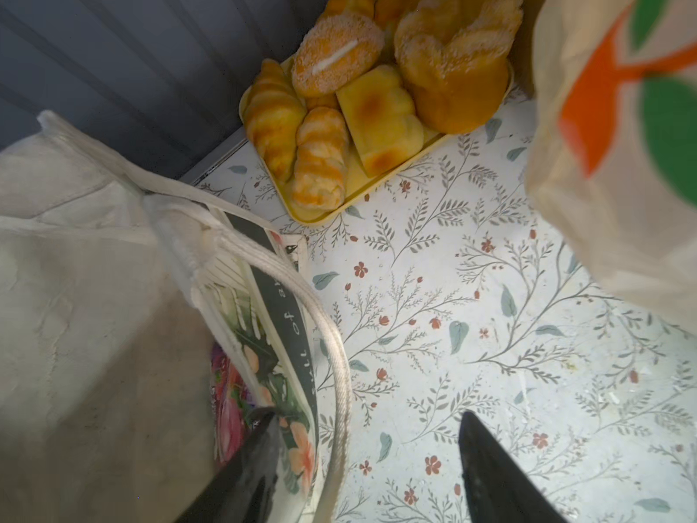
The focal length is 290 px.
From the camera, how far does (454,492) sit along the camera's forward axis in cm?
27.8

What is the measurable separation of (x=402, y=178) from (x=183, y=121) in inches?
11.74

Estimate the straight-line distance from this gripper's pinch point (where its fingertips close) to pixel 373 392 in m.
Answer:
0.24

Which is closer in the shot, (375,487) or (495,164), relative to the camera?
(375,487)

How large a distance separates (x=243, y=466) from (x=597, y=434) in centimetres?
33.3

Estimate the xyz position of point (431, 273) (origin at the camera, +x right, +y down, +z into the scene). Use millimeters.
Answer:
(94, 12, 322)

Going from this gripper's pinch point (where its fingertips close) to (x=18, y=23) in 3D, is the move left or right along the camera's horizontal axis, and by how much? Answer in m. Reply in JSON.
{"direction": "left", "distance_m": 0.281}

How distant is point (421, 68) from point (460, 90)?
43 millimetres

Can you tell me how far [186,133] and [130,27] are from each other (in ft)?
0.41

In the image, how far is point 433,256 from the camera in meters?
0.33

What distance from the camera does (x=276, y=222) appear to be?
0.38 meters

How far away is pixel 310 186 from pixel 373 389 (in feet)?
0.72

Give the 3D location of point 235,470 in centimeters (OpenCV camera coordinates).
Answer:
(-2.7, 4.7, 7.2)

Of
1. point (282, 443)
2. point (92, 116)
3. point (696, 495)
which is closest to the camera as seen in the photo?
point (282, 443)

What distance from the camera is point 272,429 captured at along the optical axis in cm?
8.9

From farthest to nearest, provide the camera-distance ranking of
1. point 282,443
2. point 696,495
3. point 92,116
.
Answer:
point 92,116, point 696,495, point 282,443

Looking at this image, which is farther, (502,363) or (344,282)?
(344,282)

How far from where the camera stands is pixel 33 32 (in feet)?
0.90

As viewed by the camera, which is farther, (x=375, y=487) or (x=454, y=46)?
(x=375, y=487)

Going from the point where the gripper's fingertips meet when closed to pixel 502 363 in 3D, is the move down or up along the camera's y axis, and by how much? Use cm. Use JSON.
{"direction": "down", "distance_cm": 4.6}

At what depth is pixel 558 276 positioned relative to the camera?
11.37 inches

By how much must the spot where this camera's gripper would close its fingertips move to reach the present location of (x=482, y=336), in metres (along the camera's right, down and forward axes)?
(0.134, 0.022, 0.203)

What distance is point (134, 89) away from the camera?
1.132 ft

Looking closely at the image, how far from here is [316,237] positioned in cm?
36.5

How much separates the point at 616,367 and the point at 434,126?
11.49 inches

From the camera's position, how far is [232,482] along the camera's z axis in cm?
6.8

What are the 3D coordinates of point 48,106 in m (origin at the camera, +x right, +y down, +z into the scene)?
(-0.302, -0.147, 0.317)
